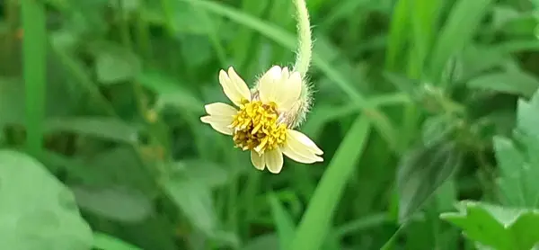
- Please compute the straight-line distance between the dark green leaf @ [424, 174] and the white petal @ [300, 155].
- 3.5 cm.
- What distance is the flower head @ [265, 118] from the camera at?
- 15.3 cm.
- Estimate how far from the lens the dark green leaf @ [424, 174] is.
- 18.1 cm.
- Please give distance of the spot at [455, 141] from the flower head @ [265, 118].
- 4.6 cm.
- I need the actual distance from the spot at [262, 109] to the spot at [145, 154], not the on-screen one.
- 5.5 cm.
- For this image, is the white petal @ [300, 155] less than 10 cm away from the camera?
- No.
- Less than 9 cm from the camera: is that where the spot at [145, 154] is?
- No.
